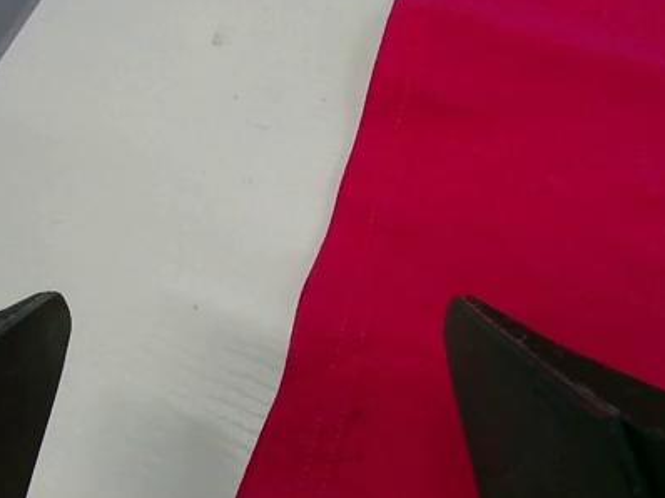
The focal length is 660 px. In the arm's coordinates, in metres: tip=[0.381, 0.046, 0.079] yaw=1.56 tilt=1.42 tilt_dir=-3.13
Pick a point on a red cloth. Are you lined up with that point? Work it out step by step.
Red cloth: at (588, 149)
Spot straight below the gripper: (295, 391)
Offset right in the image: about 0.100 m
Offset up in the image: about 0.072 m
Image right, in the arm's axes = (cos(yaw), sin(yaw)) = (cos(1.56), sin(1.56)) = (0.011, 1.000)
Image up, in the arm's axes = (-sin(yaw), cos(yaw)) = (-1.000, 0.011)
Move = offset right * image right + offset up * image up = 0.100 * (0.011, 1.000) + 0.072 * (-1.000, 0.011) = (-0.071, 0.101) m
New position = tip + move = (0.381, 0.046) + (-0.071, 0.101) = (0.310, 0.147) m
Distance to move = sqrt((-0.071)^2 + 0.101^2) = 0.123 m
Lined up (within 0.02 m)? 0.123 >= 0.02, so no
